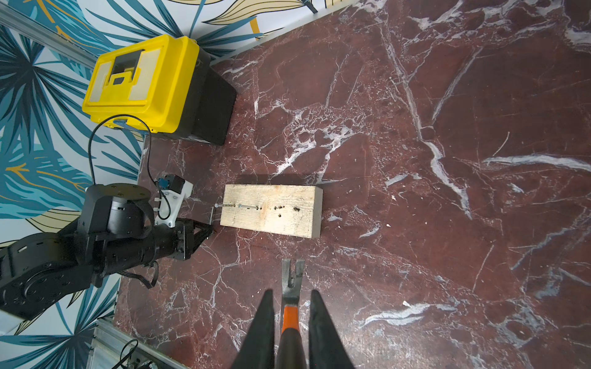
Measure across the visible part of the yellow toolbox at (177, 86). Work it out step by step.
Actual span ≈ 36.1 cm
Endpoints: (94, 70), (235, 98)
Apparent span = √((235 − 94)² + (98 − 70)²) = 144 px
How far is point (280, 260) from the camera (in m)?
0.39
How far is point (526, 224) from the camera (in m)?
0.25
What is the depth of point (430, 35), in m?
0.34
